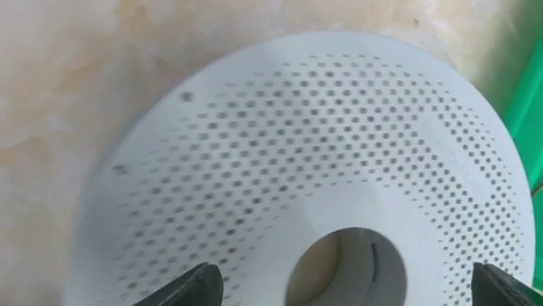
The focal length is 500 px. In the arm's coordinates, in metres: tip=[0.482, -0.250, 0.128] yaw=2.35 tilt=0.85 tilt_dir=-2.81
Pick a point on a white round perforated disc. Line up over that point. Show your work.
White round perforated disc: pixel (328, 136)
Spot straight below the gripper: (299, 247)
Gap right in the image ≈ 0.010 m
Gap up in the image ≈ 0.040 m
Image right, in the arm's axes = (cos(yaw), sin(yaw)) = (cos(2.35), sin(2.35)) = (-0.703, 0.711)
Image up, in the arm's axes = (-sin(yaw), cos(yaw)) = (-0.711, -0.703)
Move = gap right × image right + gap up × image up = 0.010 × (-0.703, 0.711) + 0.040 × (-0.711, -0.703) = (-0.035, -0.021) m
Goal = tip + move = (0.482, -0.250) + (-0.035, -0.021) = (0.447, -0.271) m
Length of the move = √((-0.035)² + (-0.021)²) = 0.041 m
Lined up before moving (within 0.02 m)? 0.041 ≥ 0.02, so no
